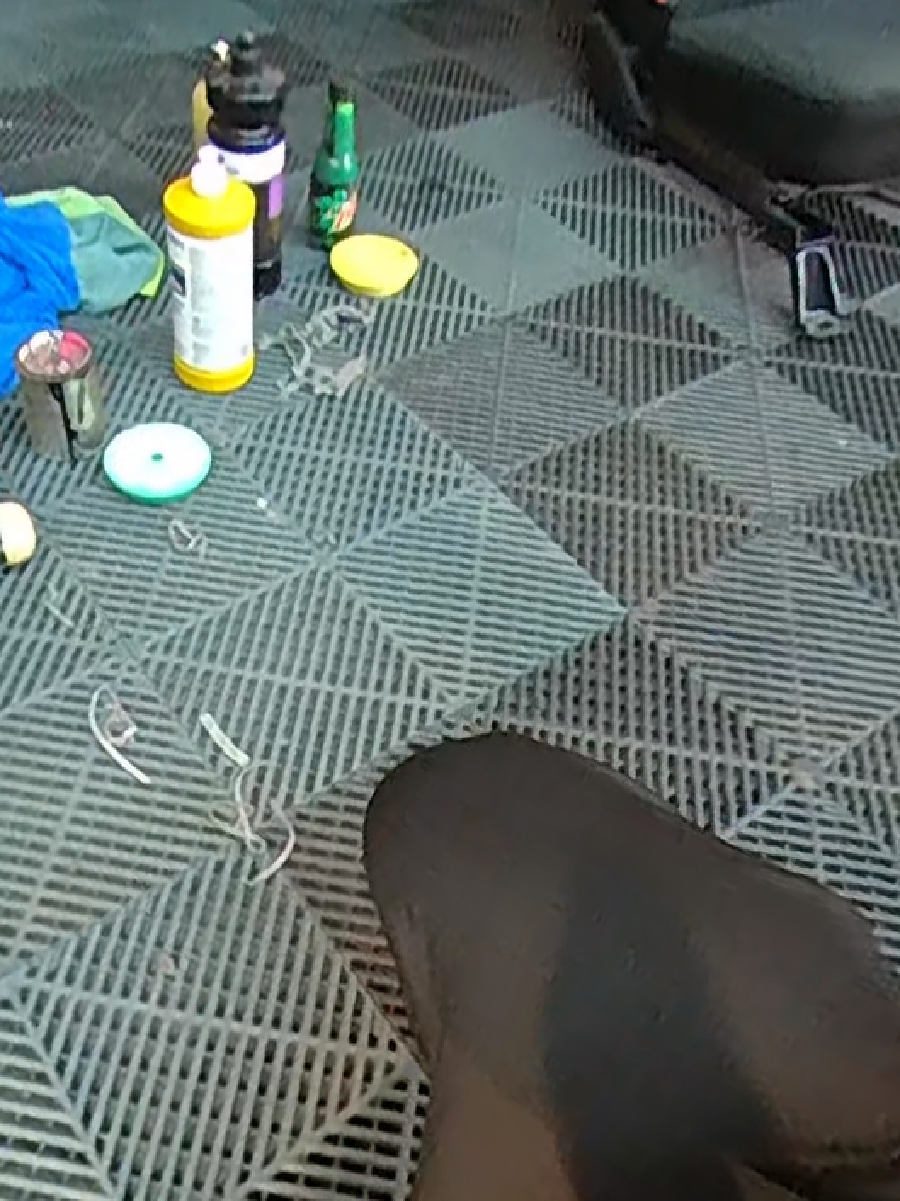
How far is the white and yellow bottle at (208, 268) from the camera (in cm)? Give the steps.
Edge pixels: (209, 144), (208, 393)
Physical size ≈ 24.5 cm
Size in pixels = √((209 - 208)² + (393 - 144)²) = 249 px
Focal length ≈ 1060 px
Distance from the camera = focal length × physical size / size in pixels = 1060 × 24.5 / 249 = 104.3 cm
